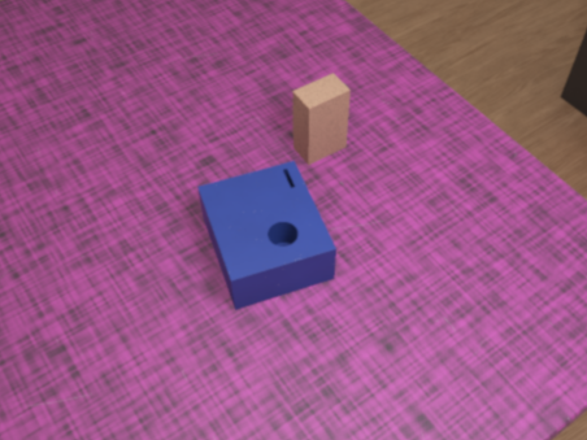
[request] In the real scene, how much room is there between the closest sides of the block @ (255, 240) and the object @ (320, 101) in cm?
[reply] About 4.5 centimeters
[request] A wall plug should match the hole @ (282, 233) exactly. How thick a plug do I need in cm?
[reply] About 3.1 centimeters
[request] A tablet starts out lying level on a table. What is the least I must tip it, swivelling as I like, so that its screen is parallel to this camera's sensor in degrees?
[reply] About 37 deg
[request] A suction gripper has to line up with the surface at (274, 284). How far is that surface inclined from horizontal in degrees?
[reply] About 90 deg
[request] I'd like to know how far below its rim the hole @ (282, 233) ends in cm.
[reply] About 3.8 centimeters
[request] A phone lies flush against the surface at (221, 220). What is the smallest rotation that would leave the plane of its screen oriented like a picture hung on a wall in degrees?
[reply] About 90 deg
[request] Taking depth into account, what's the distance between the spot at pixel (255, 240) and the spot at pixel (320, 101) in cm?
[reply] About 18.0 centimeters
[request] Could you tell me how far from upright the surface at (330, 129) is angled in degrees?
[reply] About 0 deg
